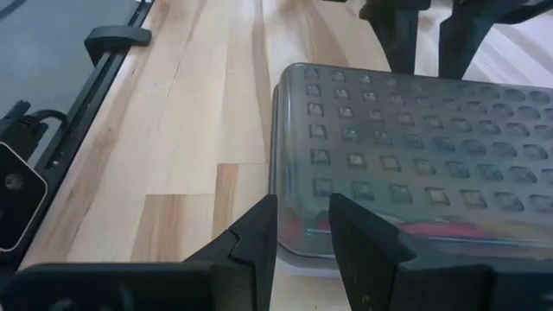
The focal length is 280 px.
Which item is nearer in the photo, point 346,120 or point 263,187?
point 346,120

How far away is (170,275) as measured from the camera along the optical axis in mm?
35

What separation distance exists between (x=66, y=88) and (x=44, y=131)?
0.250 ft

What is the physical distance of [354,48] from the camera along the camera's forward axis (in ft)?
1.097

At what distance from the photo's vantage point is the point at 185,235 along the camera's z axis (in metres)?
0.166

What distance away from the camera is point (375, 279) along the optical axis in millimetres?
67

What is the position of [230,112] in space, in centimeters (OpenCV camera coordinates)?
(-4.0, -3.8, 23.9)

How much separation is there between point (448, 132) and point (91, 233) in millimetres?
215

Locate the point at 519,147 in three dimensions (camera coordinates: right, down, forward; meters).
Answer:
(0.140, -0.006, 0.161)

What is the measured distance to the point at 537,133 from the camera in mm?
170

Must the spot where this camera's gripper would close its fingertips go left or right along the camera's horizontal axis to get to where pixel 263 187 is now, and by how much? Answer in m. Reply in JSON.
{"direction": "left", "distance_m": 0.020}

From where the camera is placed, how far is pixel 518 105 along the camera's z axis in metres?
0.184

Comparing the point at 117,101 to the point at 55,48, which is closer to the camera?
the point at 117,101

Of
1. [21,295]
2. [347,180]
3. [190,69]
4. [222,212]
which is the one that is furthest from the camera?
[190,69]

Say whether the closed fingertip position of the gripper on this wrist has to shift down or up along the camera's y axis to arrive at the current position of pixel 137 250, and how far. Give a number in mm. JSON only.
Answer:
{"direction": "down", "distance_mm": 34}

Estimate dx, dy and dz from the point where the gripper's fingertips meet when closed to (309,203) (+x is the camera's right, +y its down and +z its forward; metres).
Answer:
(0.004, 0.002, 0.018)

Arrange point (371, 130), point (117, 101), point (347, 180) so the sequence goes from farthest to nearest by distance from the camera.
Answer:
1. point (117, 101)
2. point (371, 130)
3. point (347, 180)

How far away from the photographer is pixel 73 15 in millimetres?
325

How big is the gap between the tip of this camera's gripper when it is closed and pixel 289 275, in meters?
0.068

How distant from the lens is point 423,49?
352 millimetres

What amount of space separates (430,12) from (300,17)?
0.221 meters

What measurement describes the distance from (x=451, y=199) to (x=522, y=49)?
0.386m

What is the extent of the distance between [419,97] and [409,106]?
0.55 inches

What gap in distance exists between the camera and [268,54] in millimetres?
305

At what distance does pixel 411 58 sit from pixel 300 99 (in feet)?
0.347

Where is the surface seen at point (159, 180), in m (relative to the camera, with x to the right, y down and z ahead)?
(-0.080, 0.016, 0.188)

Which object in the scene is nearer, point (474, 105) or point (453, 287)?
point (453, 287)
